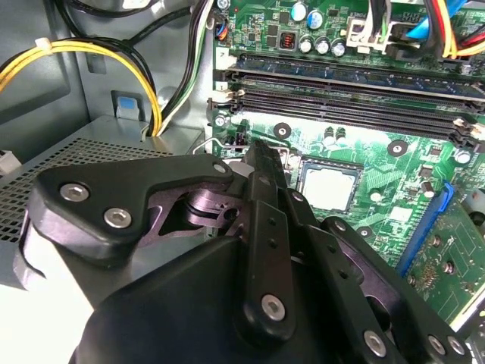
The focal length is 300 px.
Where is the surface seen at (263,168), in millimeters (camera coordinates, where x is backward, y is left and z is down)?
(-140, -10, -5)

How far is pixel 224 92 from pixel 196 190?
0.093 meters

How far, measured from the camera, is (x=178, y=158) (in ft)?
0.344

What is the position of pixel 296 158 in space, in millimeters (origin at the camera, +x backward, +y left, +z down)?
(-213, -39, -16)

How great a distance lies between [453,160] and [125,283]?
0.206 meters

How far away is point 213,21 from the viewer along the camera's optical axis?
0.175m

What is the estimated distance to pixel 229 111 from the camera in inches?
7.62

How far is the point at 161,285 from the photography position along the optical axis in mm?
64

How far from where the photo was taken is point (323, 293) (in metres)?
0.080

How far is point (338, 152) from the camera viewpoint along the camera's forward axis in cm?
20.6

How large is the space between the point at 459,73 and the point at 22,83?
0.248 m

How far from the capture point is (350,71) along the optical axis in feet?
0.530

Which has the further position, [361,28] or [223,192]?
[361,28]

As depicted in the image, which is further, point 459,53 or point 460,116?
point 460,116

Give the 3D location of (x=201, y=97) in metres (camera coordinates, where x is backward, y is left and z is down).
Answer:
(-0.215, 0.029, -0.059)

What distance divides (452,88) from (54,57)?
0.243 metres

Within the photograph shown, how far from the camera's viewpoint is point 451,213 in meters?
0.185

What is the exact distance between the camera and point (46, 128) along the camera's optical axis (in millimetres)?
210

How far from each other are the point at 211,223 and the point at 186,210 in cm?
1.1

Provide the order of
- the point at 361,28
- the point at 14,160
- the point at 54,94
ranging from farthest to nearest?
the point at 54,94 > the point at 14,160 > the point at 361,28

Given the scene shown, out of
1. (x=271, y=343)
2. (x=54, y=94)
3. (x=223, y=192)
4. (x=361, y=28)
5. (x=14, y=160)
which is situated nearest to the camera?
(x=271, y=343)

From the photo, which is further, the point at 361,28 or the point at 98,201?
the point at 361,28

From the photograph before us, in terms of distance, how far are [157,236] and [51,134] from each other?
0.169 m
